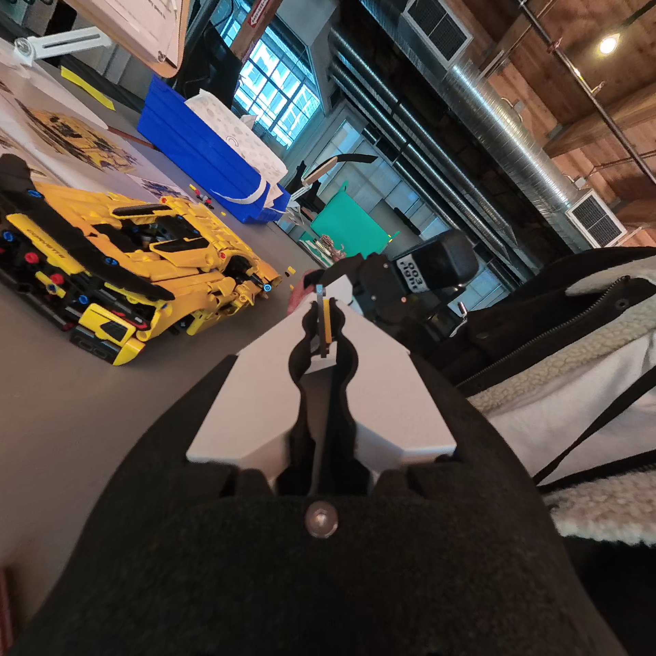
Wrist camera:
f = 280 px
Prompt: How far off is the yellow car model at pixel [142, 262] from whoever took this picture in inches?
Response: 6.5 inches.

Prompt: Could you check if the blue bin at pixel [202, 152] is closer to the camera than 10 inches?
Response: No.

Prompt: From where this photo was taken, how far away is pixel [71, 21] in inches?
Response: 61.6 inches.

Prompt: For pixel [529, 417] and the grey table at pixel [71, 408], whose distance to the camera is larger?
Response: Pixel [529, 417].

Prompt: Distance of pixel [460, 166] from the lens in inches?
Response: 191.5 inches.

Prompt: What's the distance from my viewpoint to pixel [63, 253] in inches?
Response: 5.4 inches.

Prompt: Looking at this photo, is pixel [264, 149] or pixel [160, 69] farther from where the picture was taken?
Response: Pixel [264, 149].

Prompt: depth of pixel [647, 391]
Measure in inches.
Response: 9.6 inches.

